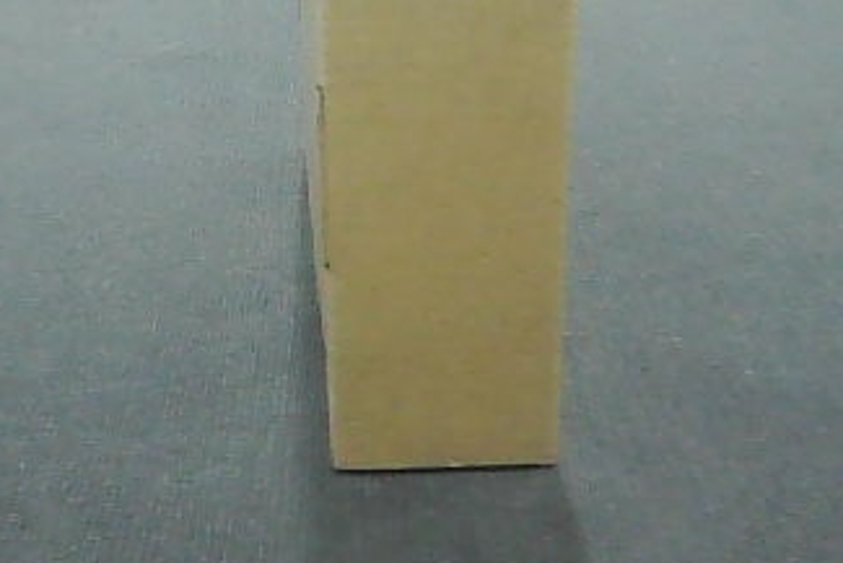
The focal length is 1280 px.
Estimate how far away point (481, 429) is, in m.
0.302
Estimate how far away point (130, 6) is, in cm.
75.2
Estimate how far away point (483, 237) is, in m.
0.284
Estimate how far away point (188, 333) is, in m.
0.391
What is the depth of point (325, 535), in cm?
29.6
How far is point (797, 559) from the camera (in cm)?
28.4
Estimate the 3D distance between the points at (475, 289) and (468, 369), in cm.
2.0
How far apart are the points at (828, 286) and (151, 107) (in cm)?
31.1
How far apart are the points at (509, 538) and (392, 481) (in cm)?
3.1
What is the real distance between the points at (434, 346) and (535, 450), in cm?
3.7
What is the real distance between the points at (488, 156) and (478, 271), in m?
0.027
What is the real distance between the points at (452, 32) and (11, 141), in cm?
32.5
